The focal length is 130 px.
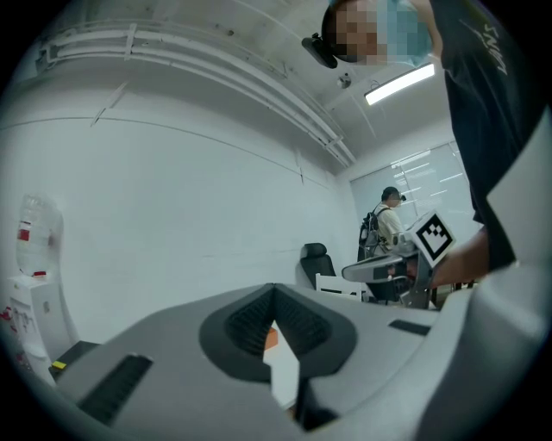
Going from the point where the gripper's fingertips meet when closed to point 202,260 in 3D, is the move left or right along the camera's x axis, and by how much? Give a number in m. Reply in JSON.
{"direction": "left", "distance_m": 0.513}

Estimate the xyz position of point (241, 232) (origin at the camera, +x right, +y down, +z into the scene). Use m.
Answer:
(-0.282, 0.092, 1.061)

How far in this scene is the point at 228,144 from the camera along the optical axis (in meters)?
1.16

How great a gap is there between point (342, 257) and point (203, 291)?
221.2 cm

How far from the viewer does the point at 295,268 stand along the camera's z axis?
4.462 feet

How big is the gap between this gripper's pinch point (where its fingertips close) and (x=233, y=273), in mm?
953

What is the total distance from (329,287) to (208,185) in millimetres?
1234

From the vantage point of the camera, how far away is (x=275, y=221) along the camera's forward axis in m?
1.33

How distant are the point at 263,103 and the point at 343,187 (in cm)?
228.0

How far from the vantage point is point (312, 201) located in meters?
1.88

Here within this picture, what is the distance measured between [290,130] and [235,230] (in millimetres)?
2072

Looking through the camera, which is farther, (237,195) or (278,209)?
(278,209)

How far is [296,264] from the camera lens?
4.514ft

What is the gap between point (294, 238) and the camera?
4.769 ft

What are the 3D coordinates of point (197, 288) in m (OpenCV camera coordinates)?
(-0.520, 0.460, 0.748)

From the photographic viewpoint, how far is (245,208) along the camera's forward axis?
3.741 ft

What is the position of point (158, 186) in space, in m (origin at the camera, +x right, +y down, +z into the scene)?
(-0.811, -0.242, 0.713)

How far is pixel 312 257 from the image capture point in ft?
4.74

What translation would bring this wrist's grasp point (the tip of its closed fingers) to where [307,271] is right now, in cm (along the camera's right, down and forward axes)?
(33.0, 47.6, 117.7)

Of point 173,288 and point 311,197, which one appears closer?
point 173,288

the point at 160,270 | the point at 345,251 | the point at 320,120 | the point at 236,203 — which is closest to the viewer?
the point at 160,270

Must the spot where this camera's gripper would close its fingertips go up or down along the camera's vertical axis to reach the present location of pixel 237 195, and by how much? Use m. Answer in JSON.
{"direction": "up", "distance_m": 0.276}

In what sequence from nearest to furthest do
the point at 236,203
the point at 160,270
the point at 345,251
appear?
the point at 160,270 → the point at 236,203 → the point at 345,251

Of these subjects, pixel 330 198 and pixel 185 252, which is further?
pixel 330 198

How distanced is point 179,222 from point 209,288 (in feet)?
1.65

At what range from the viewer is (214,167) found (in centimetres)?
102.3

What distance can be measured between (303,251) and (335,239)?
0.95 metres
